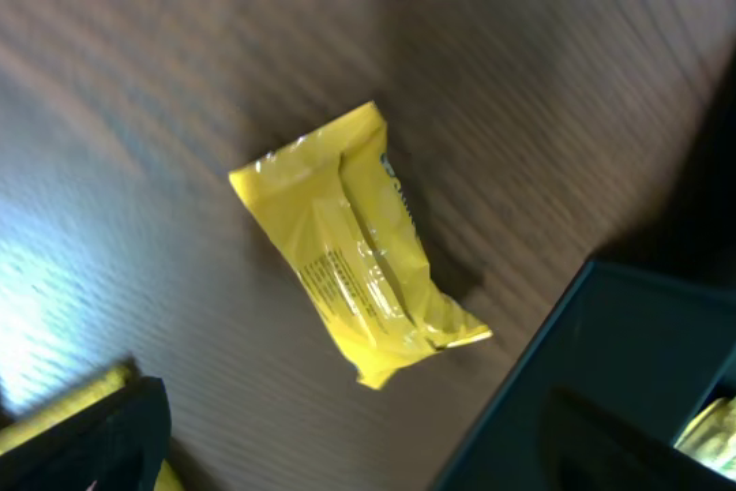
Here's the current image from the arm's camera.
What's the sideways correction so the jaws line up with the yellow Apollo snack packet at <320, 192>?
1.0 cm to the left.
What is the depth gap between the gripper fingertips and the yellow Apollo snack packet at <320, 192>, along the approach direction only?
Roughly 8.1 cm.
